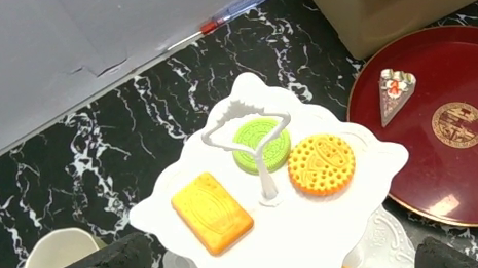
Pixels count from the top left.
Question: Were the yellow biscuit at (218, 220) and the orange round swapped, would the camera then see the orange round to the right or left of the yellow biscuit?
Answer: Left

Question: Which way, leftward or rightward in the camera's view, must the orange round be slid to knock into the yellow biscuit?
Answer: Leftward

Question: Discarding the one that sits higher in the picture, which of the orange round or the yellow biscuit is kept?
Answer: The yellow biscuit

